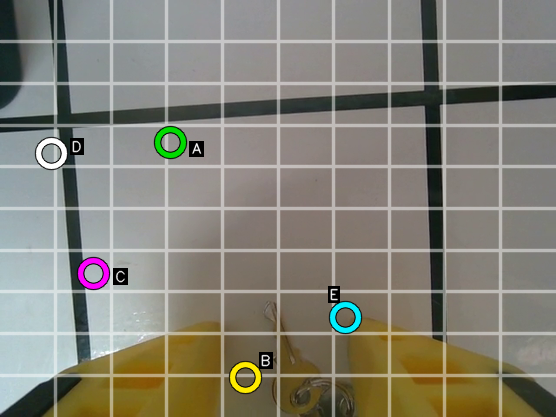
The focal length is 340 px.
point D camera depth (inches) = 3.7
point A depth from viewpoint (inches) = 3.7
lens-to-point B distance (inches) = 3.8
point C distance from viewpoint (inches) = 3.8
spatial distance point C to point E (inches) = 2.8
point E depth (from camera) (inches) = 3.7
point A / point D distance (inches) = 1.3
